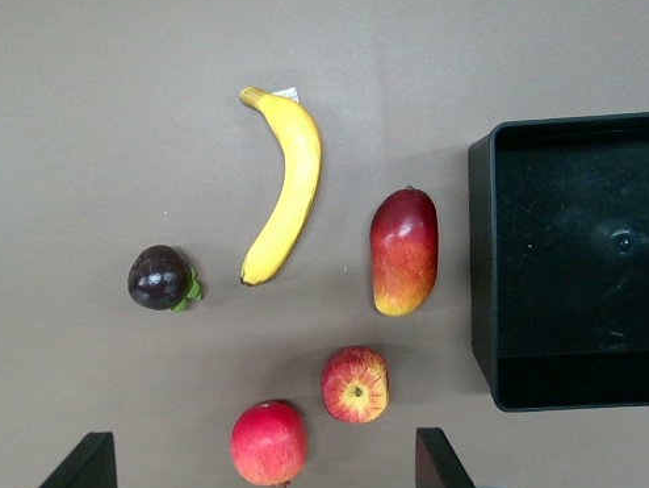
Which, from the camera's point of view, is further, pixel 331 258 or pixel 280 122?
pixel 331 258

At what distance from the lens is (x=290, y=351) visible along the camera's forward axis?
20.92 inches

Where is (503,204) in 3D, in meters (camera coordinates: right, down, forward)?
(0.175, -0.038, 0.508)

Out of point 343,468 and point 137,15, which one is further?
point 343,468

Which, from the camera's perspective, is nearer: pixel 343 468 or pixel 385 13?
pixel 385 13

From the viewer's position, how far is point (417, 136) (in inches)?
19.70

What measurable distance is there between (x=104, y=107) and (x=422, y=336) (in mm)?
395

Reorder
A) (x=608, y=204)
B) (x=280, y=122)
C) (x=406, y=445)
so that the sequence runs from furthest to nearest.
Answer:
1. (x=406, y=445)
2. (x=608, y=204)
3. (x=280, y=122)

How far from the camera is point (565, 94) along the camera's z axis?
494 mm

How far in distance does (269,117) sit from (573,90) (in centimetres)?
28.9

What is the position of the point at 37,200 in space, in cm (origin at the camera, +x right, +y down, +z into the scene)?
(-29.6, -4.5, 51.0)

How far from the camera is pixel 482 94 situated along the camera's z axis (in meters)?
0.495

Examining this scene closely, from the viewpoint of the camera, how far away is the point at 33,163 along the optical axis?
1.655ft

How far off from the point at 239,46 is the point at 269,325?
27.9 cm

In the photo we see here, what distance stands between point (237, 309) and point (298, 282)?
71 mm

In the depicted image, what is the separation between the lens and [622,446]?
0.543 m

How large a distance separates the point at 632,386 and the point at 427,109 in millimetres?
310

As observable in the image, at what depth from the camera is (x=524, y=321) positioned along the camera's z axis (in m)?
0.523

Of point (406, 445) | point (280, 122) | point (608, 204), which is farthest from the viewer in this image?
point (406, 445)

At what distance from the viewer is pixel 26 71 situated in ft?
1.614

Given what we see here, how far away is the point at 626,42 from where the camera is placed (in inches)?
19.18

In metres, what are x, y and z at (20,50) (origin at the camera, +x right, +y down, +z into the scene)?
(-0.302, -0.192, 0.489)

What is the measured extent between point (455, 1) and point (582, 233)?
25.5 centimetres
